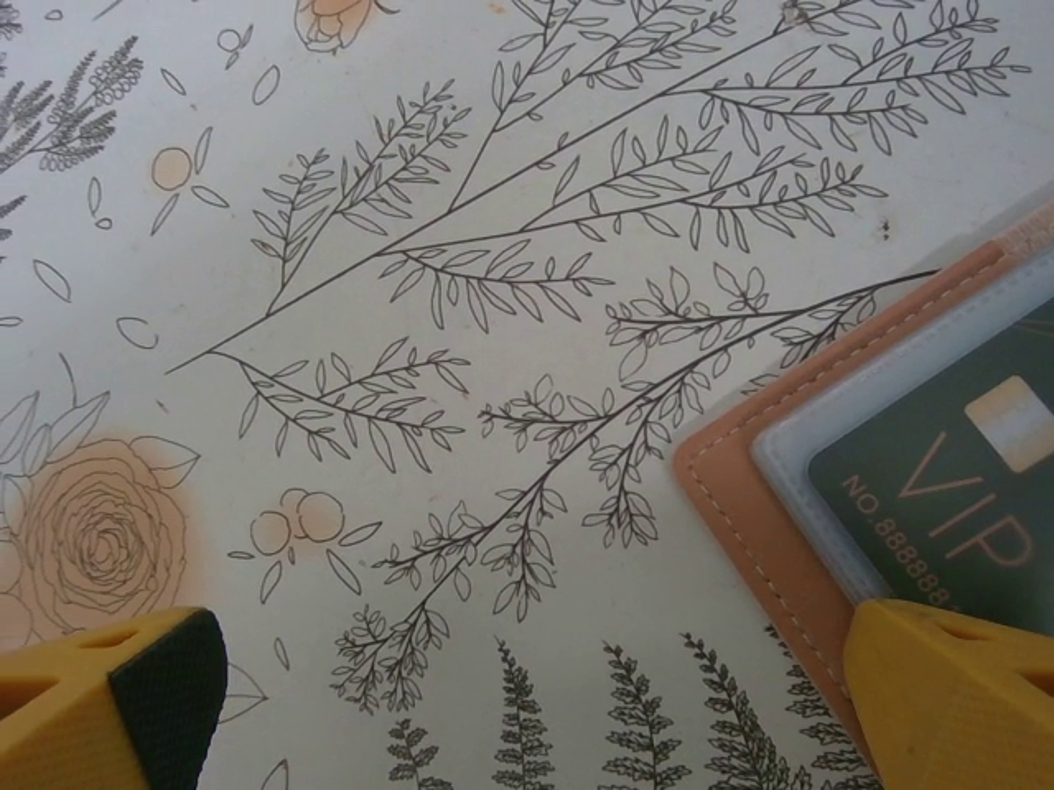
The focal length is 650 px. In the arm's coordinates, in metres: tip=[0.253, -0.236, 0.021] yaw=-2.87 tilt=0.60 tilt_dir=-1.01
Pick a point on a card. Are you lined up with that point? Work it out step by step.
Card: at (939, 494)
Going straight down, the gripper lands at: (550, 615)
Error right in the picture ≈ 0.057 m
Error up in the picture ≈ 0.018 m
Picture right, in the arm's axes = (cos(yaw), sin(yaw)) = (cos(-2.87), sin(-2.87)) = (-0.963, -0.268)
Picture up, in the arm's axes = (-sin(yaw), cos(yaw)) = (0.268, -0.963)
Move = error right × picture right + error up × picture up = 0.057 × (-0.963, -0.268) + 0.018 × (0.268, -0.963) = (-0.050, -0.033) m
New position = tip + move = (0.253, -0.236) + (-0.050, -0.033) = (0.203, -0.269) m
Distance to move = √((-0.050)² + (-0.033)²) = 0.060 m
Lined up (within 0.02 m)? 0.060 ≥ 0.02, so no
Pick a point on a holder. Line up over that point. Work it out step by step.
Holder: at (769, 499)
Going straight down, the gripper lands at: (550, 615)
Error right in the picture ≈ 0.035 m
Error up in the picture ≈ 0.018 m
Picture right, in the arm's axes = (cos(yaw), sin(yaw)) = (cos(-2.87), sin(-2.87)) = (-0.963, -0.268)
Picture up, in the arm's axes = (-sin(yaw), cos(yaw)) = (0.268, -0.963)
Move = error right × picture right + error up × picture up = 0.035 × (-0.963, -0.268) + 0.018 × (0.268, -0.963) = (-0.029, -0.027) m
New position = tip + move = (0.253, -0.236) + (-0.029, -0.027) = (0.224, -0.263) m
Distance to move = √((-0.029)² + (-0.027)²) = 0.040 m
Lined up already (within 0.02 m)? 0.040 ≥ 0.02, so no
